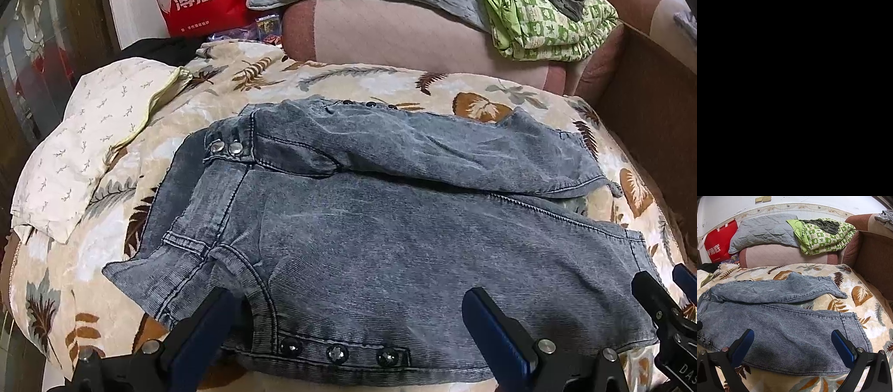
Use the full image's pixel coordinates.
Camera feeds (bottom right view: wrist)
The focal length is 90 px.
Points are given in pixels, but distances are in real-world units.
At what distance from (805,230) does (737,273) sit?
52.9 cm

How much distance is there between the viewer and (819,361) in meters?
0.137

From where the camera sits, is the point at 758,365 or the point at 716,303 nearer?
the point at 758,365

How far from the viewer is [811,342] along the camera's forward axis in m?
0.177

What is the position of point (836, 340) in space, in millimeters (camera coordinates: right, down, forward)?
(48, 52, 88)

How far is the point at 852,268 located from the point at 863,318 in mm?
563

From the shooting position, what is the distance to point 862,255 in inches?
20.46

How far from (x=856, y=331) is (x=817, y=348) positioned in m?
0.119

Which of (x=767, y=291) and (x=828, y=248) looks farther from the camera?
(x=828, y=248)

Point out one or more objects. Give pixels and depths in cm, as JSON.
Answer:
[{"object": "grey pillow", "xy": [762, 234], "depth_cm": 53.5}, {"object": "green quilt", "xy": [824, 235], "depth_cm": 48.8}, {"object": "cuff", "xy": [856, 331], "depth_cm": 18.7}]

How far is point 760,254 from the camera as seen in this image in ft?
2.027

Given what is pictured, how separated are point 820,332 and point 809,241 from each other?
0.535 m

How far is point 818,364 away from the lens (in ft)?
0.429

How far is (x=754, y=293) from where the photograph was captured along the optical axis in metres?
0.286

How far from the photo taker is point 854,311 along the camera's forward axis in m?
0.255

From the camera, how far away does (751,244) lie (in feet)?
1.946

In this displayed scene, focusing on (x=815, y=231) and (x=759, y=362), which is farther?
(x=815, y=231)

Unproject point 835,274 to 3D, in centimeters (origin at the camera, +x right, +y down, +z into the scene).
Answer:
(22.2, -11.0, 47.5)
